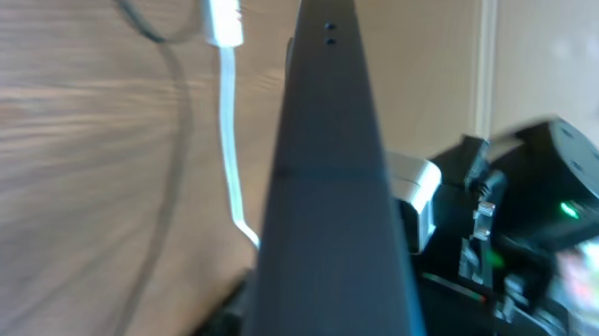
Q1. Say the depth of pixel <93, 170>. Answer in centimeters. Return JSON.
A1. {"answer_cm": 38.3}

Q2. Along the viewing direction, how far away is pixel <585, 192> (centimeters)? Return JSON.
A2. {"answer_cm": 18.9}

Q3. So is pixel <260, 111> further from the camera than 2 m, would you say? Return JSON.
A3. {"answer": false}

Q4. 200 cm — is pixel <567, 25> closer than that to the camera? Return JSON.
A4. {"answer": true}

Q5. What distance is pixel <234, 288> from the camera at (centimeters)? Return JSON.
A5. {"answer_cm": 66.1}

